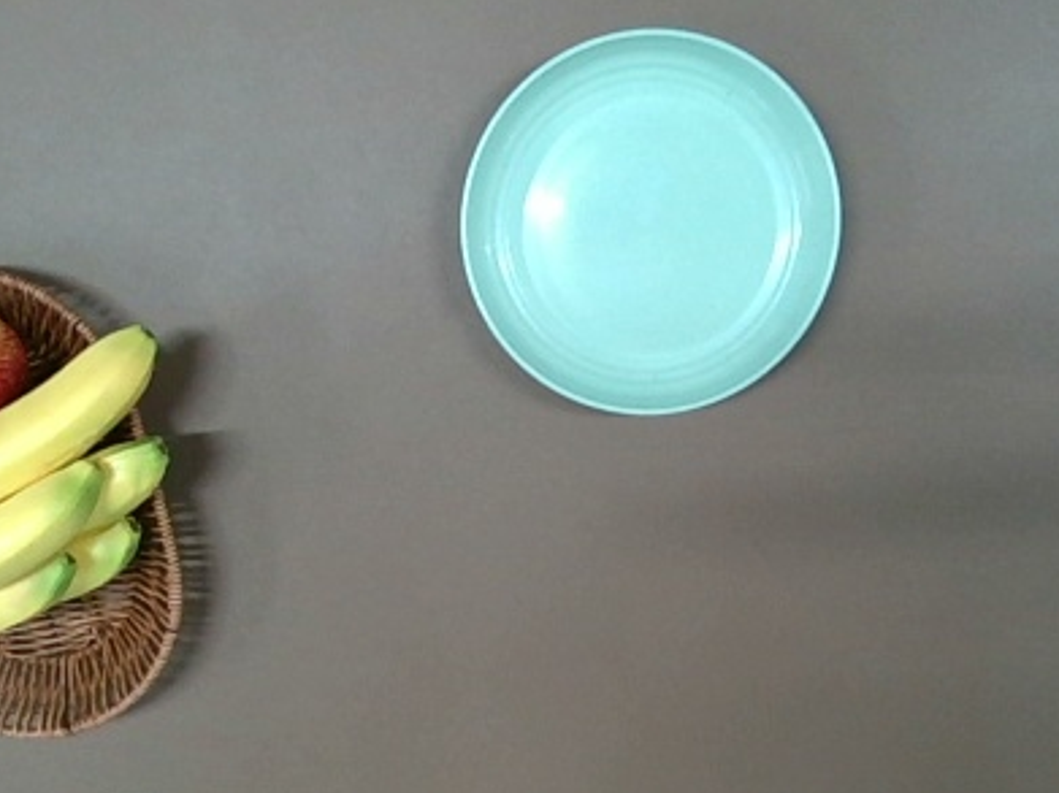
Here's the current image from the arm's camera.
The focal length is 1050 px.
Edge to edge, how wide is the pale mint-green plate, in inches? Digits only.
7.8
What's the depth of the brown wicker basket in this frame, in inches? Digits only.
25.1
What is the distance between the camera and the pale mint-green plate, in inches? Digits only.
22.4
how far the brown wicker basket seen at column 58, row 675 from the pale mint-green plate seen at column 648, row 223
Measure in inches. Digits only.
17.4
